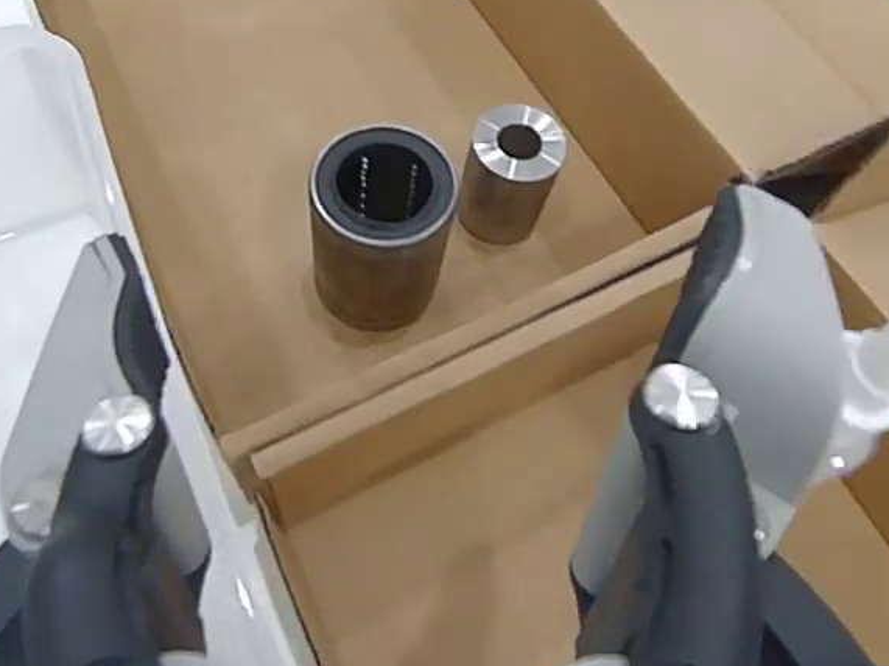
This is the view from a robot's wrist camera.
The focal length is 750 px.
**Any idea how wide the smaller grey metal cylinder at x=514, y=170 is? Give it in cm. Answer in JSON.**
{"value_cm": 3.6}

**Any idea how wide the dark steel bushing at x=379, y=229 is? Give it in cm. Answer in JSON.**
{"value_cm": 4.7}

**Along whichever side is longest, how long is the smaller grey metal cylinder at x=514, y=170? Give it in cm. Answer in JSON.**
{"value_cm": 6.1}

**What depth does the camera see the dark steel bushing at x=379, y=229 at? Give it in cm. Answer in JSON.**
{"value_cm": 25.0}

